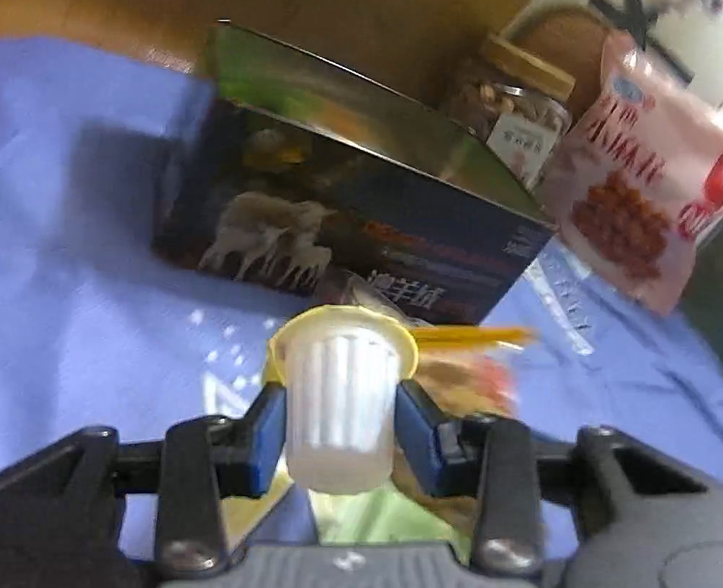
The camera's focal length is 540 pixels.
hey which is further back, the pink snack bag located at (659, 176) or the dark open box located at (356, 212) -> the pink snack bag
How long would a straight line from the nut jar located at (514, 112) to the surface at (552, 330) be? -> 18 cm
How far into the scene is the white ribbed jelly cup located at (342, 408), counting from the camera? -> 13 cm
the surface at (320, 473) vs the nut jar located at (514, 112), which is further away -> the nut jar located at (514, 112)
